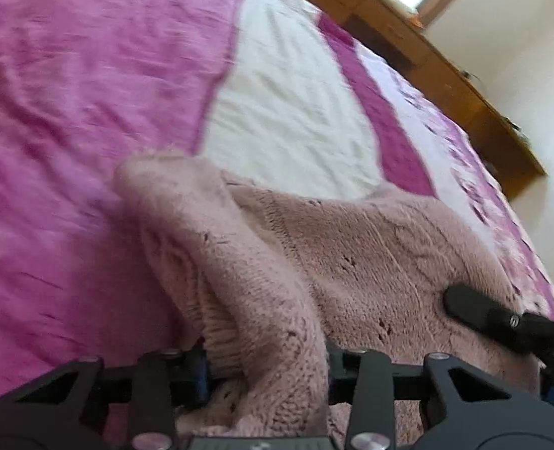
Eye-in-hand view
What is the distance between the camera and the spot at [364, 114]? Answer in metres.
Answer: approximately 0.709 metres
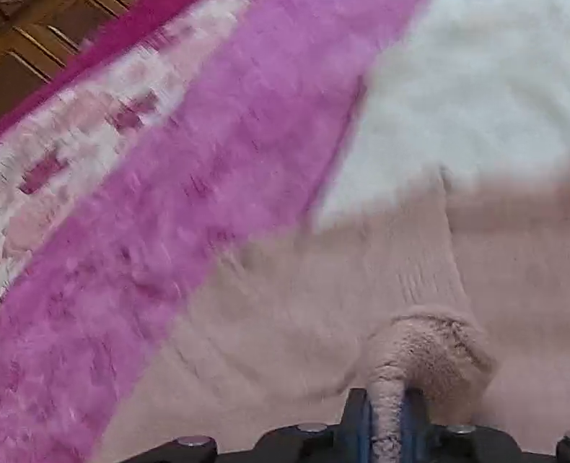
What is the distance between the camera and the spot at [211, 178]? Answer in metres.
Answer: approximately 0.501 metres
